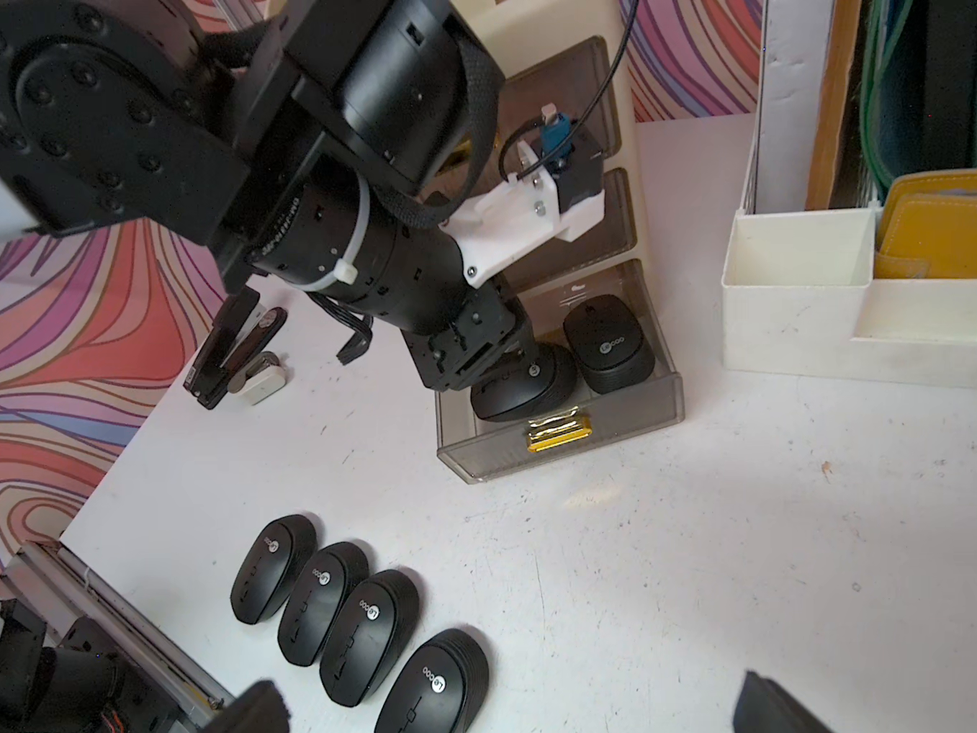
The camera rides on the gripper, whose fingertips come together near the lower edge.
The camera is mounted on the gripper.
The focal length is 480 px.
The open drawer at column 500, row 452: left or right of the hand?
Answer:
left
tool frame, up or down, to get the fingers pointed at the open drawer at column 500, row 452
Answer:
down
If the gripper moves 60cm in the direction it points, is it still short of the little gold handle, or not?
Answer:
no
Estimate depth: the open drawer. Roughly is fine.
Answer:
39cm
